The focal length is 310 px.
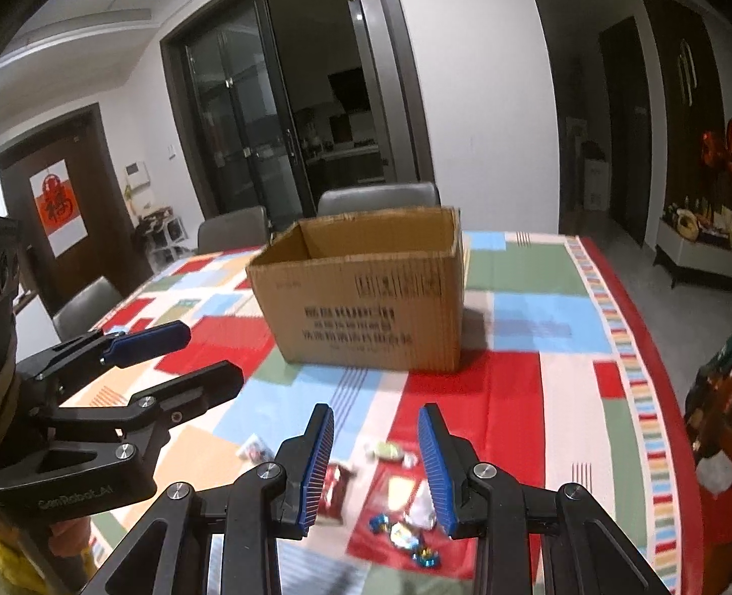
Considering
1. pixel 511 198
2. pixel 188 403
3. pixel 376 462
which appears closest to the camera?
pixel 188 403

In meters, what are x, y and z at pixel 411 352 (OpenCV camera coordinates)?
(0.050, 0.060, 0.331)

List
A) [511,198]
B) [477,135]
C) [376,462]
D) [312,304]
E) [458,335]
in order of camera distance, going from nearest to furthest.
[376,462] < [458,335] < [312,304] < [477,135] < [511,198]

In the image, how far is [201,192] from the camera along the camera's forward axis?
1.841 meters

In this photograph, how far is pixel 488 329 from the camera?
0.389 meters

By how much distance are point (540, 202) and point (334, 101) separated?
3.008 meters

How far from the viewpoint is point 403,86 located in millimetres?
1158

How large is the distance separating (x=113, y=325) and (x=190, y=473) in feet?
2.454

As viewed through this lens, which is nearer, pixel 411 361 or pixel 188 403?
pixel 188 403

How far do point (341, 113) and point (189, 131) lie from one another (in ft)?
7.656

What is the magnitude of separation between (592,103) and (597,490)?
12.354 feet

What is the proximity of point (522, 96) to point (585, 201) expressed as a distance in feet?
7.855

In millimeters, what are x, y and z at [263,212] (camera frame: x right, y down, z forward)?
(-330, -282, 949)

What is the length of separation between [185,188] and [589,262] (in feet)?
7.502

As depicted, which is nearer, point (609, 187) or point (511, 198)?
point (511, 198)

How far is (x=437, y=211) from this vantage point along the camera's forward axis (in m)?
0.379

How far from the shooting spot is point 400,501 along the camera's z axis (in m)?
0.215

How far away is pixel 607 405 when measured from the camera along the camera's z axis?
24.0 centimetres

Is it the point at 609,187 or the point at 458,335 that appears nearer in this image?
the point at 458,335

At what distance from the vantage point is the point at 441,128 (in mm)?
1209

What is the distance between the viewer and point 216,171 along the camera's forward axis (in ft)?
6.010

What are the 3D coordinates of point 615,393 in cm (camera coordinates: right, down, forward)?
(27.4, 9.8, 24.7)

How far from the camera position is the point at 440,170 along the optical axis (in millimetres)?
1322
